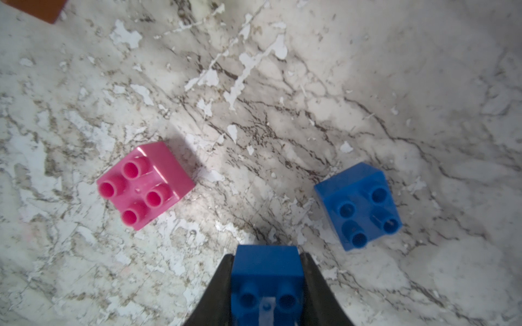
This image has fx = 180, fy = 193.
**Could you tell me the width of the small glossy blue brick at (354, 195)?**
3.1 centimeters

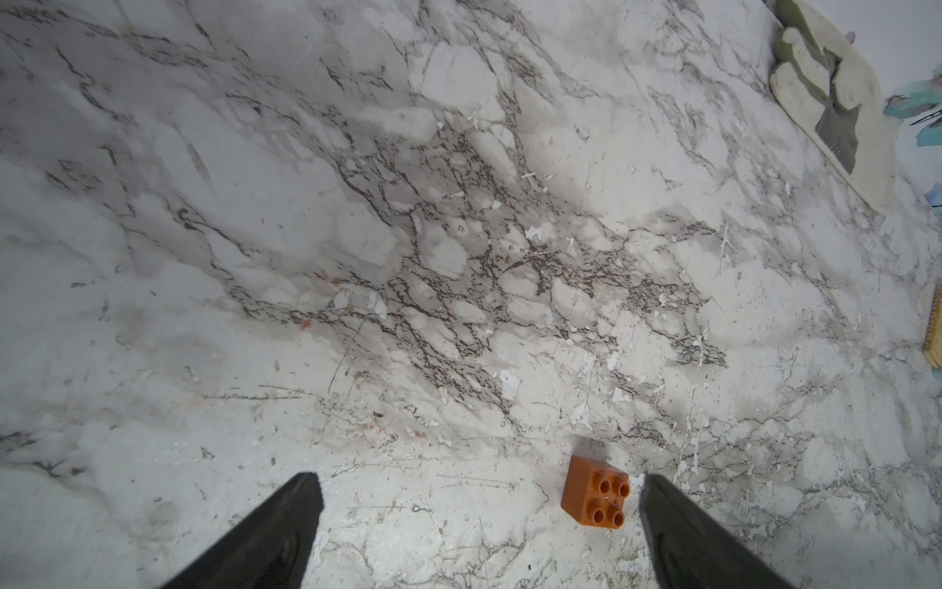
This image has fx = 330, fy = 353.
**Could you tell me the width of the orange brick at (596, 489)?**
3.6 centimeters

